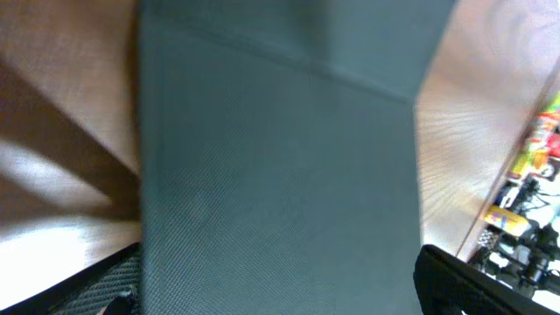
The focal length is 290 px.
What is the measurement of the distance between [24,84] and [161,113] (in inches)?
1.33

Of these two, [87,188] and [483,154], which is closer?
[87,188]

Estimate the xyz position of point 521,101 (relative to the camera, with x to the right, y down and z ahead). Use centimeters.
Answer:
(44.1, -10.3, 51.9)

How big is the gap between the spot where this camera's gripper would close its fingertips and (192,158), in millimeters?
46

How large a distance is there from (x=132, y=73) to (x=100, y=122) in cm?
1.8

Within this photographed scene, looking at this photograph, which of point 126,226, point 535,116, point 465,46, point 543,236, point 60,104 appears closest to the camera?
point 60,104

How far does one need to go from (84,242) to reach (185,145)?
4.9 cm

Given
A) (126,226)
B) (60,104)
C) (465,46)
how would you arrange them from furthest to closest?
1. (465,46)
2. (126,226)
3. (60,104)

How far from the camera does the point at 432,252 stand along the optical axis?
0.086 meters

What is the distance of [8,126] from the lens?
73 millimetres

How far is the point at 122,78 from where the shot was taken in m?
0.085

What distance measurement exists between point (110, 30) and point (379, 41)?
13.6 cm

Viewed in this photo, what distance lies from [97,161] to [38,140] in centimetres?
1.6

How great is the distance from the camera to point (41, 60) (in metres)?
0.072

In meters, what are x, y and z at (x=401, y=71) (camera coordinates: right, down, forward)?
(0.080, -0.058, 0.191)

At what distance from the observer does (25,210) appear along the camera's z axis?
83 mm

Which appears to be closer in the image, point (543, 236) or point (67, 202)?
point (67, 202)

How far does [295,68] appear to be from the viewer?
0.128 metres

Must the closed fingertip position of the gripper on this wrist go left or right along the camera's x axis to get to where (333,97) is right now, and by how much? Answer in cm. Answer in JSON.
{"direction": "right", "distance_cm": 2.8}

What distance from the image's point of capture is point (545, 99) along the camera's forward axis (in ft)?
2.290

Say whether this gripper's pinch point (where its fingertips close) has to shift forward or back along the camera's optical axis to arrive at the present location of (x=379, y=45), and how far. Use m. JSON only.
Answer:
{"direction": "forward", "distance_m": 0.068}

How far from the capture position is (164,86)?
3.64 inches

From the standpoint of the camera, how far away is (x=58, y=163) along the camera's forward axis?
0.083 m

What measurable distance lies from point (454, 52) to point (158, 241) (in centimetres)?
26.1

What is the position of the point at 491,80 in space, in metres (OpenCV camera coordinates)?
(0.250, -0.093, 0.337)

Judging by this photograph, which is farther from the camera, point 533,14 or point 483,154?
point 483,154

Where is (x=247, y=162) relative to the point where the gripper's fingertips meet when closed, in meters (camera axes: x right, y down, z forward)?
(-0.013, -0.032, 0.022)
